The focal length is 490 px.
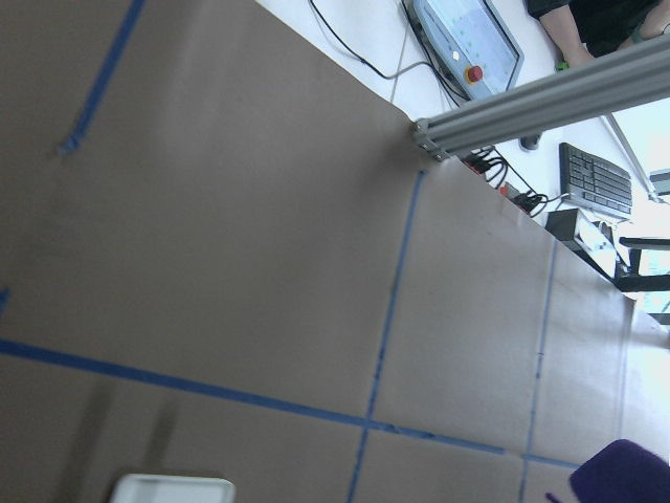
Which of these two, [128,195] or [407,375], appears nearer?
[128,195]

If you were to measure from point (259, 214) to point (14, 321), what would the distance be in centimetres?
23.1

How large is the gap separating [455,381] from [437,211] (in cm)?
24.5

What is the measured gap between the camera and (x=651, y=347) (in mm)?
1257

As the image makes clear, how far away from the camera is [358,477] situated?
561 millimetres

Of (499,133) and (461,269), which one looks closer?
(499,133)

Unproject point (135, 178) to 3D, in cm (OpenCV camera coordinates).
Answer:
(-17.2, -6.5, 41.8)

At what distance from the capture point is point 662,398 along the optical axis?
1.286 meters

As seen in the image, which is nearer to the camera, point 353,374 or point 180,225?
point 180,225

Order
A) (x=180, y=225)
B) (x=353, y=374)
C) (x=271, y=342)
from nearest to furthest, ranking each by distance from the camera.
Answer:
(x=180, y=225) → (x=271, y=342) → (x=353, y=374)

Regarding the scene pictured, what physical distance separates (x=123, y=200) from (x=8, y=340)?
135 mm

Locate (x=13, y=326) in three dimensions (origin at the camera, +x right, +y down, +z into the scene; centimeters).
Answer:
(-23.4, 5.2, 35.2)

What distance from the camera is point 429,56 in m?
0.874

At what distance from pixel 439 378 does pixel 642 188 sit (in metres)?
1.322

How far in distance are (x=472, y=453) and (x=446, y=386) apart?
120mm

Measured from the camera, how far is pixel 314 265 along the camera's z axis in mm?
540

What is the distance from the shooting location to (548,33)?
3.950ft

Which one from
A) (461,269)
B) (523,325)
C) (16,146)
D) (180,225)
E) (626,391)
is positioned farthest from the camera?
(626,391)

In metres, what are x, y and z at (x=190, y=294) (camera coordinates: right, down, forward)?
(-0.132, 0.037, 0.443)

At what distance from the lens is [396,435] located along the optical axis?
0.607 m

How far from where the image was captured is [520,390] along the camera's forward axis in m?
0.811

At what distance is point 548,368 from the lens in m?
0.880

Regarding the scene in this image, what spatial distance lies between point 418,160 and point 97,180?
41.7 cm
